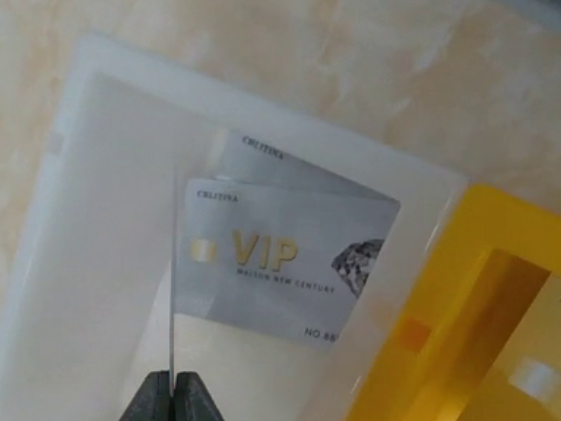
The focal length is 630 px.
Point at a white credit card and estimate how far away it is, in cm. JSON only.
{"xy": [279, 246], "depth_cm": 23.1}
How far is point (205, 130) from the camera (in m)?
0.240
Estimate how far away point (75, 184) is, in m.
0.208
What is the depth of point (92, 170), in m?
0.211
